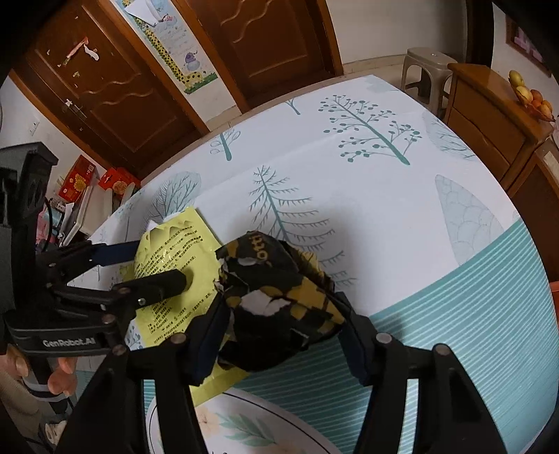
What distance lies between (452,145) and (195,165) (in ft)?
0.896

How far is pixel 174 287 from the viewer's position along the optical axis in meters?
0.140

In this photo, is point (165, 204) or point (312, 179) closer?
point (312, 179)

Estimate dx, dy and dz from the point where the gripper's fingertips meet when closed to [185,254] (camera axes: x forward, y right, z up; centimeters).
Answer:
(2.9, -7.6, 2.5)

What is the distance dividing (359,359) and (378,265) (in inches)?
2.74

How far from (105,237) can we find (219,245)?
245mm

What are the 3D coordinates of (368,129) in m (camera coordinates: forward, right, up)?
(0.169, 0.082, 0.103)

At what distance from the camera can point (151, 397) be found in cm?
13.4

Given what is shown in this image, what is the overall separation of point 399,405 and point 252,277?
0.074 metres

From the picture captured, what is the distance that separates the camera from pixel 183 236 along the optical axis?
16.4 centimetres

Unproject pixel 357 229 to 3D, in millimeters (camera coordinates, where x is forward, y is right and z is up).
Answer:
(138, 52, 7)

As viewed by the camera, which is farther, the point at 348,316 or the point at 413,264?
the point at 413,264

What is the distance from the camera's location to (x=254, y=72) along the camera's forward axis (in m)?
1.293

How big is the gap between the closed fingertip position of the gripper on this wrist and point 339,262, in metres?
0.043

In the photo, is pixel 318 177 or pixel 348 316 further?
pixel 318 177

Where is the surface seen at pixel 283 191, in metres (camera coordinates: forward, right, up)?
(0.170, 0.002, 0.039)

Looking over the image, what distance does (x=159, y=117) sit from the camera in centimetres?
133.7

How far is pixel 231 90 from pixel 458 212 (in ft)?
5.314

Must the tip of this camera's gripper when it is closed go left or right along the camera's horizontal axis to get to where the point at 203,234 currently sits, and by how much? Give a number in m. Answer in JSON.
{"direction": "left", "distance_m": 0.062}

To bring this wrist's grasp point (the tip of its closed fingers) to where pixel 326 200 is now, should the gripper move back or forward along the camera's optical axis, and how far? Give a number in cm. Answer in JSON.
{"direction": "forward", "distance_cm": 2.5}

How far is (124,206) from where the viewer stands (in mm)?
260

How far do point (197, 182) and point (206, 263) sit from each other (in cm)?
10.5

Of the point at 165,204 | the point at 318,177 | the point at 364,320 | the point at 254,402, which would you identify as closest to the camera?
the point at 364,320

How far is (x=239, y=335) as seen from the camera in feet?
0.311

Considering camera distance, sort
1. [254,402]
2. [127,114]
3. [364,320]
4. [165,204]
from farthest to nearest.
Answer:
[127,114] > [165,204] > [254,402] > [364,320]

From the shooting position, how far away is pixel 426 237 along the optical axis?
0.119 m

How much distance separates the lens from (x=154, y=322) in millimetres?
148
